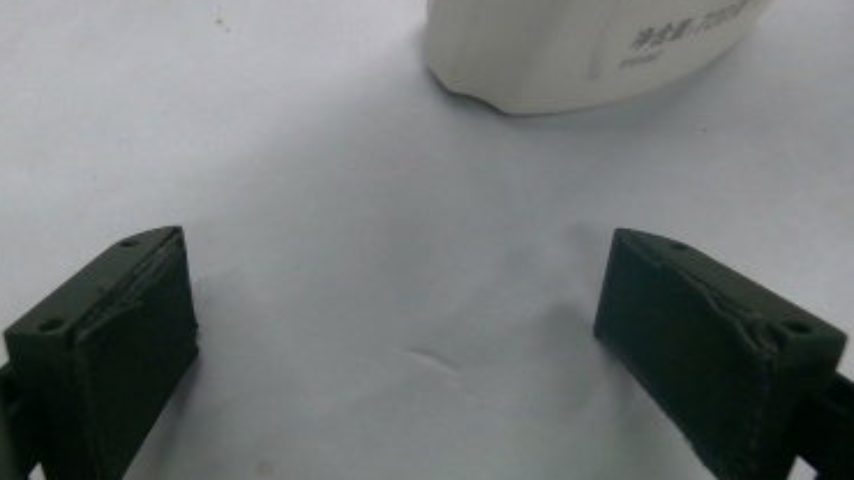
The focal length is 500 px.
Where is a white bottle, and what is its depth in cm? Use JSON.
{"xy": [536, 49], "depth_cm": 10.5}
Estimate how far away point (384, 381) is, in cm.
10.0
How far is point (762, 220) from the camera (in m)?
0.12
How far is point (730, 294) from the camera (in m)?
0.07
